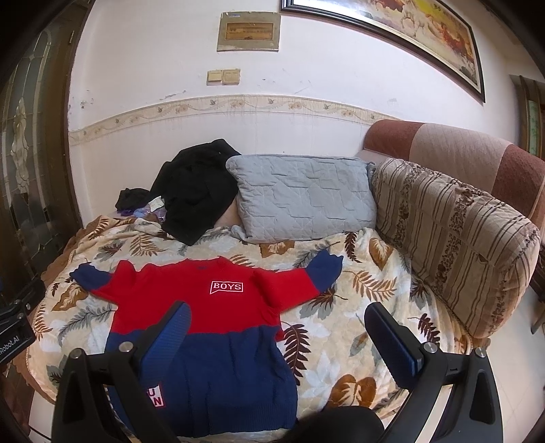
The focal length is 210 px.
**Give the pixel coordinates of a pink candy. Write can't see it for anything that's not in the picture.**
can't see it

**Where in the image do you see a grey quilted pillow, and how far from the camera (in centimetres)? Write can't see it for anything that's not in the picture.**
[303, 198], 76 centimeters

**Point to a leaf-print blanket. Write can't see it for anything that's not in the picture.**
[368, 290]

